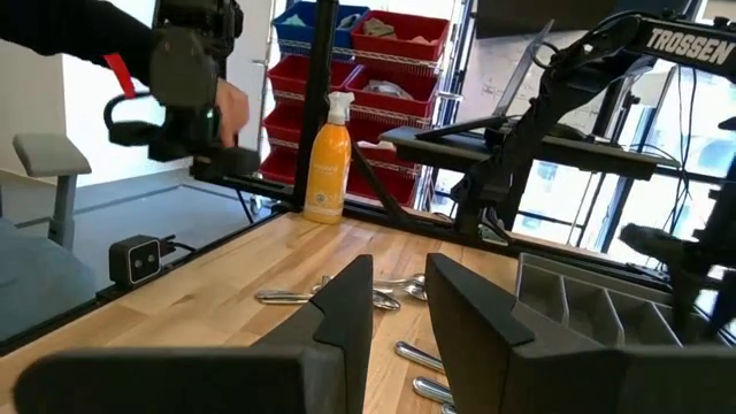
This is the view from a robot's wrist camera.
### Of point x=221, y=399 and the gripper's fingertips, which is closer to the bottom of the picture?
Point x=221, y=399 is nearer the bottom of the picture than the gripper's fingertips.

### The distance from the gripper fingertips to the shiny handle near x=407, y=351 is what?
About 312 mm from the shiny handle near x=407, y=351.

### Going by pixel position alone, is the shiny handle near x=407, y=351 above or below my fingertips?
In the photo, the shiny handle near x=407, y=351 is below the fingertips.

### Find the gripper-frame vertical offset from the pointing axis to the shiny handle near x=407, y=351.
The gripper should go 222 mm down.

